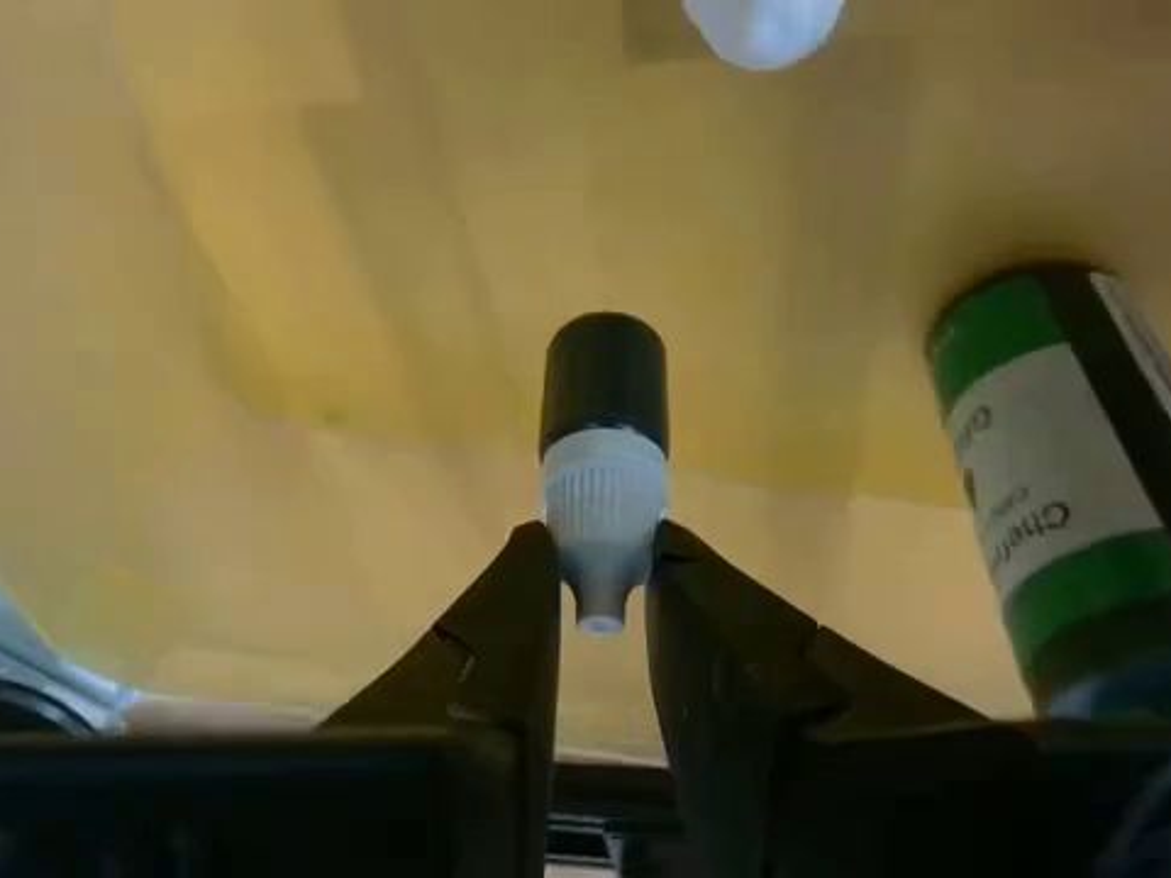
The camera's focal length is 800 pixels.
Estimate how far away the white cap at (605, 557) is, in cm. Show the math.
Physical size ≈ 2.6 cm
Opposite edges: (605, 428), (605, 632)
Apparent size = 632 − 428 = 204 px
Depth = focal length × physical size / apparent size = 800 × 2.6 / 204 = 10.2 cm
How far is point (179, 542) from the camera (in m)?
0.174
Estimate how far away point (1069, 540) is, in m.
0.101
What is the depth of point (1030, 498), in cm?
10.8
